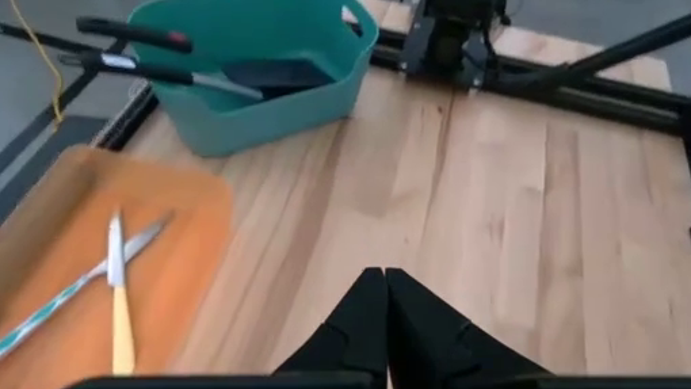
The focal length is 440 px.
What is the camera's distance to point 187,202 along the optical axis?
1.623 feet

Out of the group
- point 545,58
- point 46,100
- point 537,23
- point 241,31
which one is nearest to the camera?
point 241,31

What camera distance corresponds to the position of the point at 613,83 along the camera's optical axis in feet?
2.19

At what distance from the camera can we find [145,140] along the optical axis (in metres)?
0.57

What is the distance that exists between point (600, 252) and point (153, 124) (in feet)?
1.91

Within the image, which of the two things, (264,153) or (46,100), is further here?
(46,100)

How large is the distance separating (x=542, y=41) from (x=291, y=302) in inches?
24.45

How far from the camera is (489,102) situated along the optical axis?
2.149 ft

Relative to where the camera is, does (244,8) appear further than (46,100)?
No

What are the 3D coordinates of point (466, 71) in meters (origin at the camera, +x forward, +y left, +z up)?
(0.651, -0.177, 0.180)

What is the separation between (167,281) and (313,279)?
153 mm

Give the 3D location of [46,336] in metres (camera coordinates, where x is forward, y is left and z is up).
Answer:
(0.408, 0.285, -0.136)

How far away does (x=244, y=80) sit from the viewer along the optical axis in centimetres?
60.1

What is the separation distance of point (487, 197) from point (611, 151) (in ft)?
0.70

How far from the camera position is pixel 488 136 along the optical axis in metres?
0.61

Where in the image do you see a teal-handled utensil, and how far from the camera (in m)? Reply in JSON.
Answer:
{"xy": [37, 321], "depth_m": 0.407}

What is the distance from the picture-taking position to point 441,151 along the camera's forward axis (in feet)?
1.94

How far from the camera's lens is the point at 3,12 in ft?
7.06
